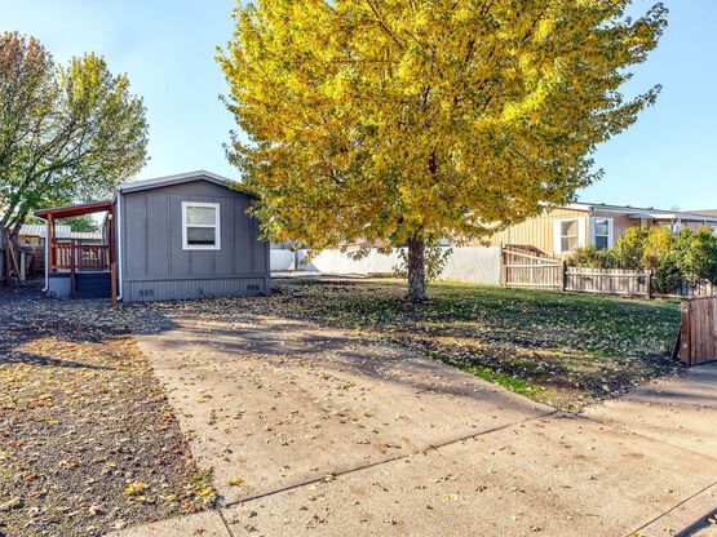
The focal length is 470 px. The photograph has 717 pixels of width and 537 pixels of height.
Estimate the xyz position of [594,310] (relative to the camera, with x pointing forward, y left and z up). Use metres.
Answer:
(11.34, -5.69, -1.01)

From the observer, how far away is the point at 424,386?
17.9ft

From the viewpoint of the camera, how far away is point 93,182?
2376 cm

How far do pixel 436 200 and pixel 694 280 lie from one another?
31.2 feet

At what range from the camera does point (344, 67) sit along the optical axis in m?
9.18

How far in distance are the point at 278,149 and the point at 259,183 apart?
971mm

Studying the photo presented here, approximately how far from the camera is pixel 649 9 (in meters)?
8.91

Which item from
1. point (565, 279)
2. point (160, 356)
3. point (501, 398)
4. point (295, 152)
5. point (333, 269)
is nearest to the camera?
point (501, 398)

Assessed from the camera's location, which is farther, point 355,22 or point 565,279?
point 565,279

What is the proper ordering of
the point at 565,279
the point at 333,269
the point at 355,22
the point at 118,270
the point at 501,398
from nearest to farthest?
the point at 501,398 < the point at 355,22 < the point at 118,270 < the point at 565,279 < the point at 333,269

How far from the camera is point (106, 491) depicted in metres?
3.11

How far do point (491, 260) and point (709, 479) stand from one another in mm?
16898

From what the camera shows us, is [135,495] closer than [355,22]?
Yes

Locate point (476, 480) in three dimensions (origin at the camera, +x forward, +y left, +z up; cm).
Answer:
(336, -84, -151)

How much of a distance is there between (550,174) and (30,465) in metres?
8.67

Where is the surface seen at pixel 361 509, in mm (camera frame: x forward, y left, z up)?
(2985, -16, -1528)

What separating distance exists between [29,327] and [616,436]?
9609 millimetres

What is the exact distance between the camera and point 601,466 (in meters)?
3.61

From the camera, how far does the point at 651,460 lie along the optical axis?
12.3ft

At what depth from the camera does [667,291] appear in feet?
45.9

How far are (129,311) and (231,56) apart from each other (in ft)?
21.8

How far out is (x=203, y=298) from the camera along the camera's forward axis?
13259 millimetres

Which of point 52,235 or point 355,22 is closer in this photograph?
point 355,22
